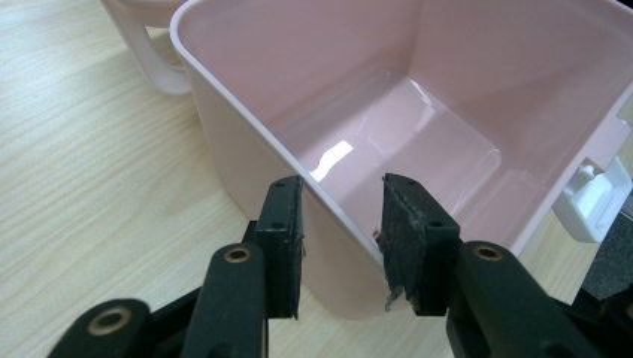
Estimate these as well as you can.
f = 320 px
> How far into the scene is the spot at pixel (79, 123), counting from the camera, in centimetres? Answer in JSON.
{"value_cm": 24.0}
> If I'm looking through this camera, how far away is the spot at pixel (248, 49), in centimetres? Answer in JSON.
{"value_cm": 18.2}
> Pick the nearer of the spot at pixel (23, 52) and the spot at pixel (229, 266). Answer in JSON.
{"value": "spot at pixel (229, 266)"}
> Is the spot at pixel (432, 75) located more distant from the camera compared to the spot at pixel (615, 27)? Answer in JSON.
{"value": true}
> How far is the spot at pixel (615, 27) to the spot at pixel (229, 266), in centimetres? Answer in JSON.
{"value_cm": 24.5}
> What's the distance to the spot at pixel (365, 206) from the camera position, in centimetres? Answer in JSON.
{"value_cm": 23.3}
